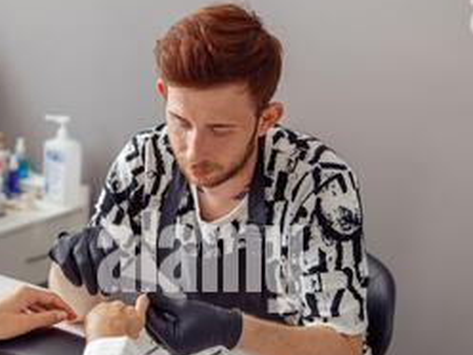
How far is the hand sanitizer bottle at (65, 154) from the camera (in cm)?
241.2
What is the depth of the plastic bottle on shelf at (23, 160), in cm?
255.1
